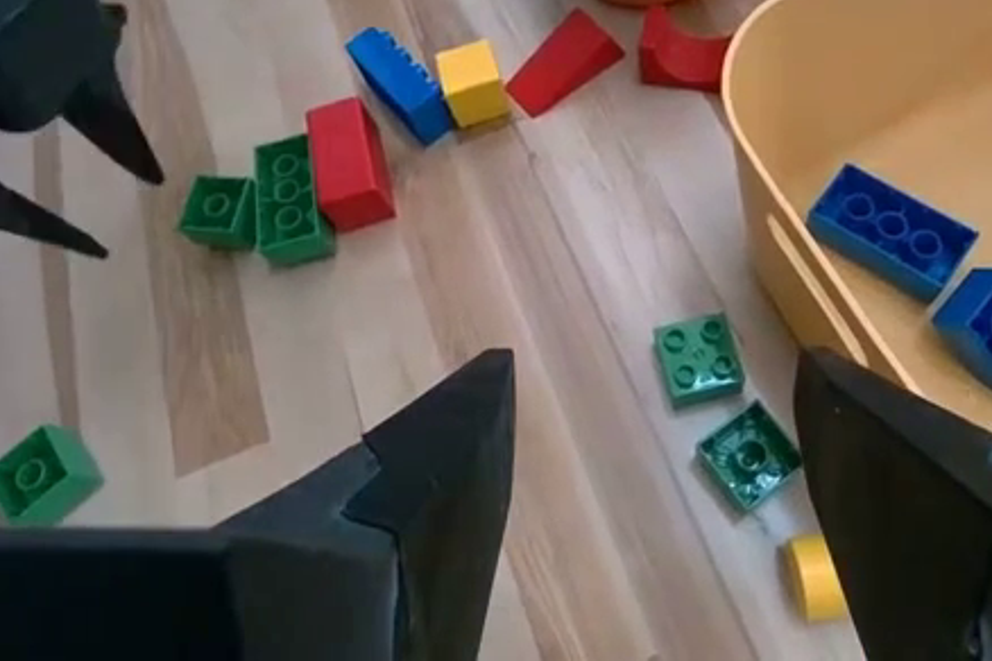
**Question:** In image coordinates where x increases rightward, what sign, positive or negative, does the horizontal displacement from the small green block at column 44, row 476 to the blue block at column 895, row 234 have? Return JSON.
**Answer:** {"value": "positive"}

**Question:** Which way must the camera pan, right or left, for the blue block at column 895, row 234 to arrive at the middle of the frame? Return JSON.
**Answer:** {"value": "right"}

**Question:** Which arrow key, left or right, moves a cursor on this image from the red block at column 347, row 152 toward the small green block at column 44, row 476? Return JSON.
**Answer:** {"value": "left"}

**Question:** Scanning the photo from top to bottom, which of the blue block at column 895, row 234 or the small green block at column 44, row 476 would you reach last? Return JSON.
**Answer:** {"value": "the small green block"}

